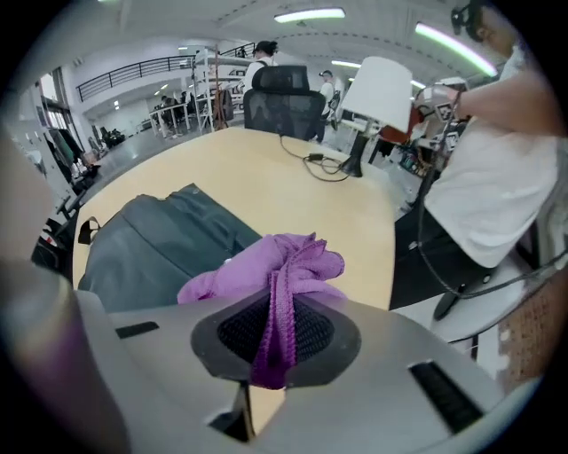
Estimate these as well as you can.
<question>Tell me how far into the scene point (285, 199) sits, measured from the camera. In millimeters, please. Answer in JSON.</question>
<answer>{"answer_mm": 304}</answer>
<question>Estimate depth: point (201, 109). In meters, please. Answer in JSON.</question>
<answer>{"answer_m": 2.299}</answer>
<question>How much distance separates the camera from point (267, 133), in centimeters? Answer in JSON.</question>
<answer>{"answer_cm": 68.3}</answer>
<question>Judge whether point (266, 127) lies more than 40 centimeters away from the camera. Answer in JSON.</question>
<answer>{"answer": true}</answer>
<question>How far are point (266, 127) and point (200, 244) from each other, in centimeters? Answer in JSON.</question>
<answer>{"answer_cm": 83.3}</answer>
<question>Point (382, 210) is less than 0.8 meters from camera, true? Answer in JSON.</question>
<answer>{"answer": true}</answer>
